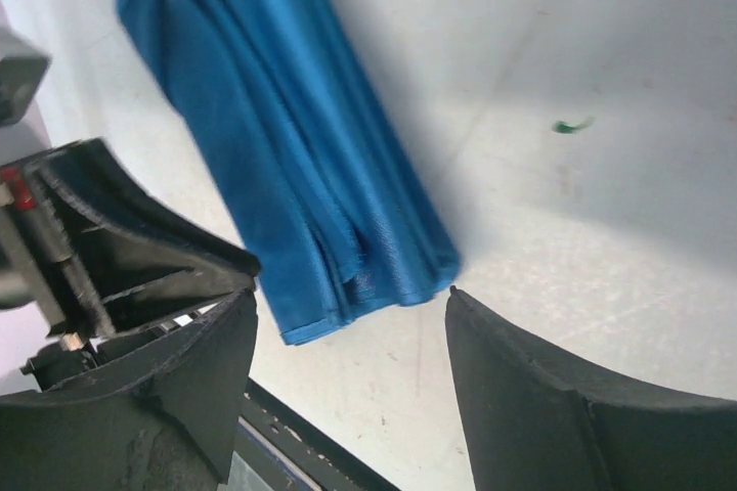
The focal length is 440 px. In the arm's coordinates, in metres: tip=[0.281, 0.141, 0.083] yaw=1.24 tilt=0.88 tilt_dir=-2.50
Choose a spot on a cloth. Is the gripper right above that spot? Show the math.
Cloth: pixel (250, 60)
Spot straight below the gripper: (444, 246)
Error right in the picture: about -0.143 m
Error up in the picture: about 0.067 m
Picture right, in the arm's axes = (cos(yaw), sin(yaw)) = (cos(1.24), sin(1.24)) = (0.325, 0.946)
Picture up, in the arm's axes = (-sin(yaw), cos(yaw)) = (-0.946, 0.325)
Move = error right * picture right + error up * picture up = -0.143 * (0.325, 0.946) + 0.067 * (-0.946, 0.325) = (-0.110, -0.114) m
Target = tip + move = (0.281, 0.141) + (-0.110, -0.114) = (0.171, 0.027) m
Length of the move = sqrt((-0.110)^2 + (-0.114)^2) = 0.158 m
Lined up (within 0.02 m)? 0.158 >= 0.02, so no
